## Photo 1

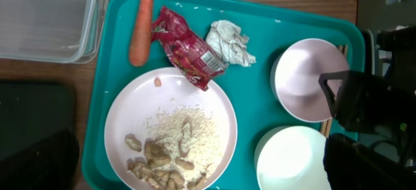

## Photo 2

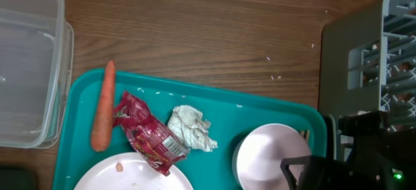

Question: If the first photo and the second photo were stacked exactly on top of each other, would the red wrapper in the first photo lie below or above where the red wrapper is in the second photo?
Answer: above

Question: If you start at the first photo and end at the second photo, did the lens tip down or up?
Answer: up

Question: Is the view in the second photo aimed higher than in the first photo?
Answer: yes

